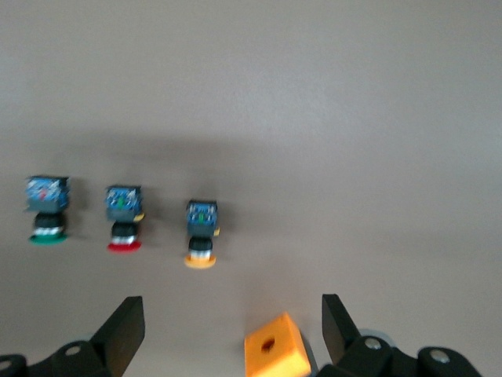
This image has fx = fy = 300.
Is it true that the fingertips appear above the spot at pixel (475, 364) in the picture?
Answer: yes
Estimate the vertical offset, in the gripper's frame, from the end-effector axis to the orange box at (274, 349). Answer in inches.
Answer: 6.2in down
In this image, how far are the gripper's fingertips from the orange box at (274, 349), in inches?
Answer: 9.8in
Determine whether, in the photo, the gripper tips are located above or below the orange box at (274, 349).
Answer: above
